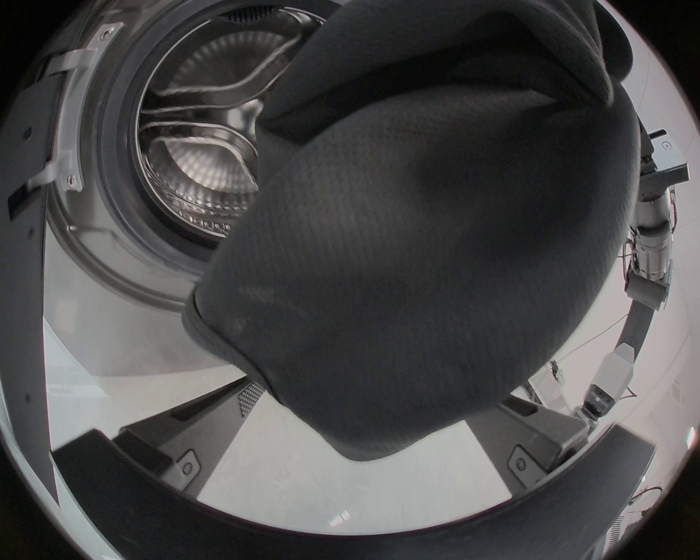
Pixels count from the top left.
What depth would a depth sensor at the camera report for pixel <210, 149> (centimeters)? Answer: Approx. 28.5 centimeters
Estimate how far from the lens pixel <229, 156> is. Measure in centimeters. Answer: Approx. 31.7 centimeters
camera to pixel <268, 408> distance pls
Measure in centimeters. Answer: Approx. 36.8 centimeters
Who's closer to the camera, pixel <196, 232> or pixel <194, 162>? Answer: Pixel <196, 232>
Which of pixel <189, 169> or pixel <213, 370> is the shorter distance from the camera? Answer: Pixel <189, 169>
